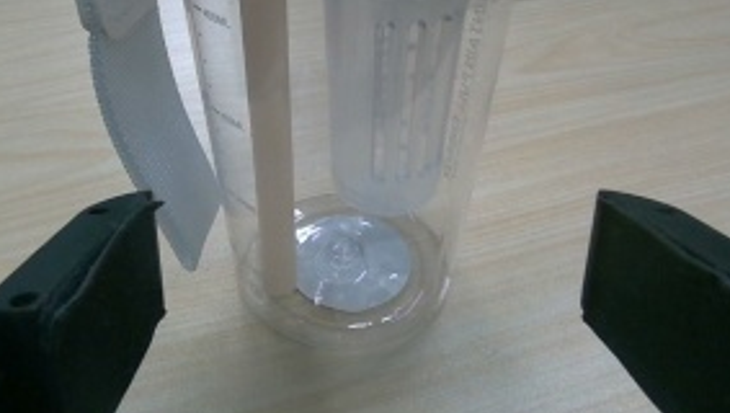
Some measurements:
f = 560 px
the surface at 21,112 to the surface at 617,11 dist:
35.1 cm.
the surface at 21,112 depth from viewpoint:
25.4 cm.
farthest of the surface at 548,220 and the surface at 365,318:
The surface at 548,220.
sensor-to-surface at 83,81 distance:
28.0 cm.
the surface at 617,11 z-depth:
36.2 cm.
